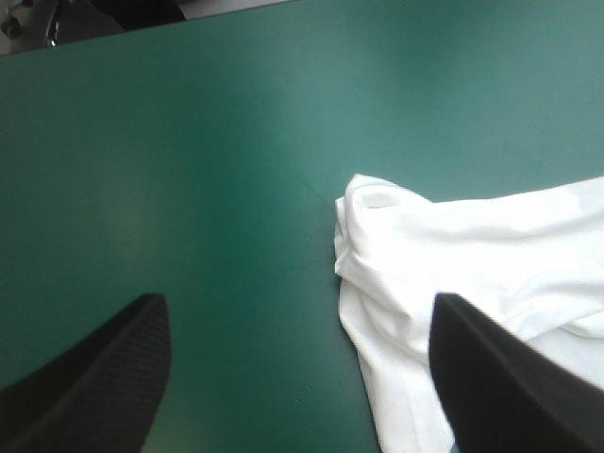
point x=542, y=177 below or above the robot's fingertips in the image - above
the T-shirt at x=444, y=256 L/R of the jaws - right
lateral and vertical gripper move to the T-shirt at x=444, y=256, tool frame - 13.0 cm to the right, then 11.9 cm down
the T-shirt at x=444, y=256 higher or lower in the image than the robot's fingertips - higher
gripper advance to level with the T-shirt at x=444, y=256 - 26.9 cm
